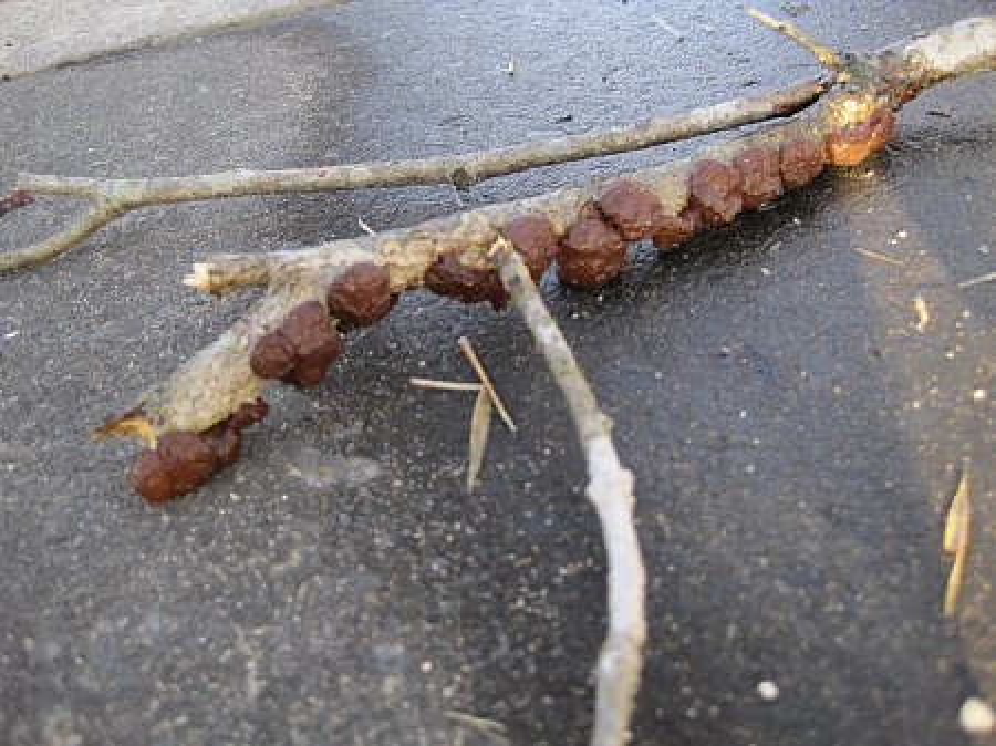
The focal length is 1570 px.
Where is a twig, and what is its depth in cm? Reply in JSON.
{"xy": [485, 381], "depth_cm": 37.4}
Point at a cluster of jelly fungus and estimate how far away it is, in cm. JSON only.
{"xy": [191, 457], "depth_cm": 35.2}
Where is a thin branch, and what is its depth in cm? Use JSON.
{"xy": [800, 40], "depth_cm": 40.8}
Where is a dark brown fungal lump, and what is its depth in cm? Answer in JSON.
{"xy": [465, 282], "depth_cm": 37.2}
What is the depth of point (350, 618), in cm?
33.1
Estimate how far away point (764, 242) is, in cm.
40.6
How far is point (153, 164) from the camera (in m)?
0.51
